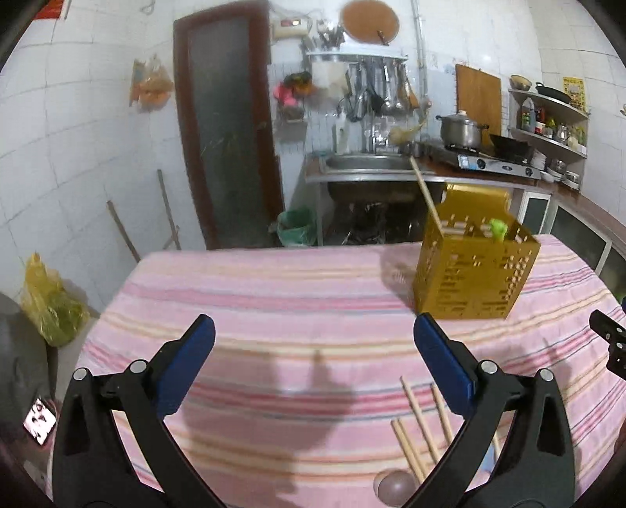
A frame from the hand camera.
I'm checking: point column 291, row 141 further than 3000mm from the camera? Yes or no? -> No.
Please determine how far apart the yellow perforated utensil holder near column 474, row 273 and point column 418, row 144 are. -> 1315mm.
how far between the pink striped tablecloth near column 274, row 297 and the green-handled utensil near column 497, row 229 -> 304mm.
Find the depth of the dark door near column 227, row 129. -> 1343mm.
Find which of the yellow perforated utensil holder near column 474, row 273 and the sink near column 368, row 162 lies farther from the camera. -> The sink.
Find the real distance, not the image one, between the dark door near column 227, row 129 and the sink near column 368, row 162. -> 913mm.
